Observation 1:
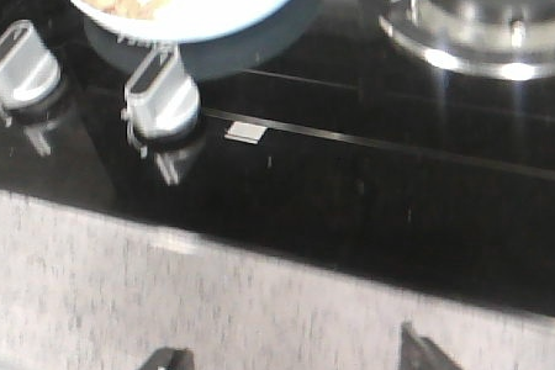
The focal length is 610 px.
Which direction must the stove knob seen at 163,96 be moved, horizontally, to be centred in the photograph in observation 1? Right
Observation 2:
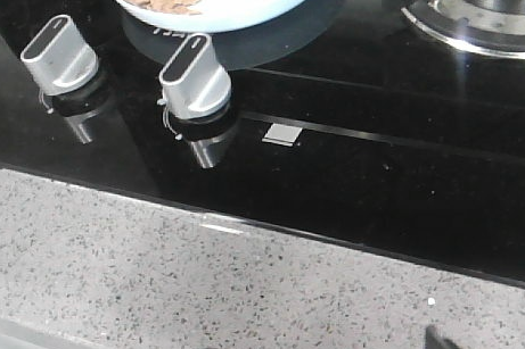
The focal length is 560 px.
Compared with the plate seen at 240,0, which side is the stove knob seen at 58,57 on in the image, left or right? Left
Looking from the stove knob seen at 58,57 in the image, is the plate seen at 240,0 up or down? Up
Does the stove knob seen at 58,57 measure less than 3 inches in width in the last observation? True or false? True
